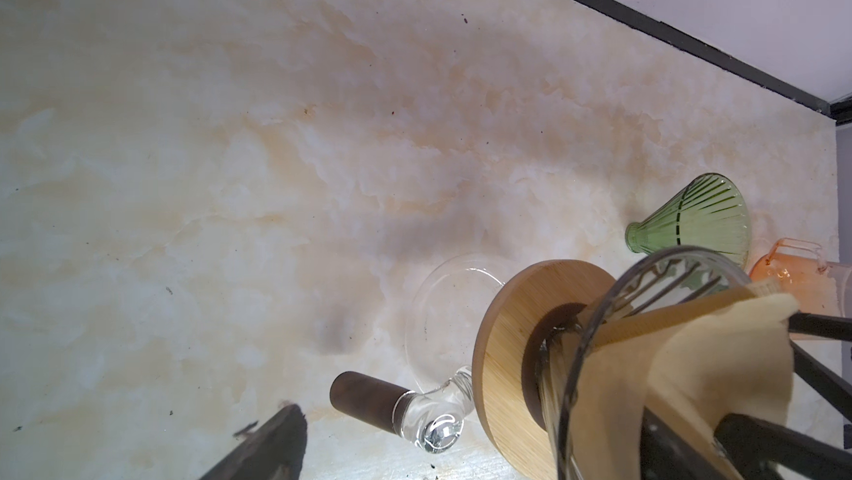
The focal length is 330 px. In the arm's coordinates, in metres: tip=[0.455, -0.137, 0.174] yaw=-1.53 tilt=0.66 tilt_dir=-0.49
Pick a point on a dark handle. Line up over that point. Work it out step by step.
Dark handle: at (363, 399)
Spot straight below the gripper: (376, 332)
Gap right in the picture ≈ -0.016 m
Gap up in the picture ≈ -0.023 m
Picture right, in the arm's axes = (cos(yaw), sin(yaw)) = (cos(-1.53), sin(-1.53)) = (0.041, -0.999)
Picture up, in the arm's axes = (-sin(yaw), cos(yaw)) = (0.999, 0.041)
Move = gap right × picture right + gap up × picture up = -0.016 × (0.041, -0.999) + (-0.023) × (0.999, 0.041) = (-0.024, 0.015) m
Target = tip + move = (0.455, -0.137) + (-0.024, 0.015) = (0.431, -0.122) m
Length of the move = √((-0.024)² + 0.015²) = 0.028 m
Lined up to begin with (within 0.02 m)? 0.028 ≥ 0.02, so no
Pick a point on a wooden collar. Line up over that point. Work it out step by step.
Wooden collar: at (507, 341)
Spot straight below the gripper: (376, 332)
Gap right in the picture ≈ 0.041 m
Gap up in the picture ≈ 0.012 m, after correcting for the viewing angle (in raw pixels, the point is below the landing spot)
Picture right, in the arm's axes = (cos(yaw), sin(yaw)) = (cos(-1.53), sin(-1.53)) = (0.041, -0.999)
Picture up, in the arm's axes = (-sin(yaw), cos(yaw)) = (0.999, 0.041)
Move = gap right × picture right + gap up × picture up = 0.041 × (0.041, -0.999) + 0.012 × (0.999, 0.041) = (0.014, -0.040) m
Target = tip + move = (0.455, -0.137) + (0.014, -0.040) = (0.469, -0.177) m
Length of the move = √(0.014² + (-0.040)²) = 0.042 m
Lined up to begin with (within 0.02 m)? 0.042 ≥ 0.02, so no
